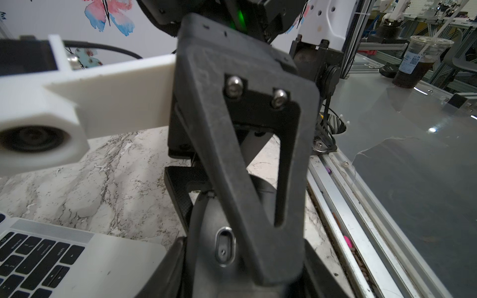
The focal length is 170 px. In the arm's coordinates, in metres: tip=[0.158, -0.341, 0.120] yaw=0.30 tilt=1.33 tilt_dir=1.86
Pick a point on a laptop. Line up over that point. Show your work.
Laptop: pixel (57, 261)
Where the gripper would land: (240, 295)
Gap right in the image ≈ -0.195 m
Gap up in the image ≈ 0.026 m
Image right, in the arm's axes = (cos(yaw), sin(yaw)) = (cos(0.30), sin(0.30)) = (0.955, 0.296)
Image up, in the arm's axes = (-sin(yaw), cos(yaw)) = (-0.296, 0.955)
Move = gap right · image right + gap up · image up = -0.195 · (0.955, 0.296) + 0.026 · (-0.296, 0.955) = (-0.194, -0.033) m
Target = tip + move = (0.158, -0.341) + (-0.194, -0.033) = (-0.036, -0.374) m
Distance to move = √((-0.194)² + (-0.033)²) = 0.197 m
Lined up to begin with (within 0.02 m)? 0.197 ≥ 0.02, so no
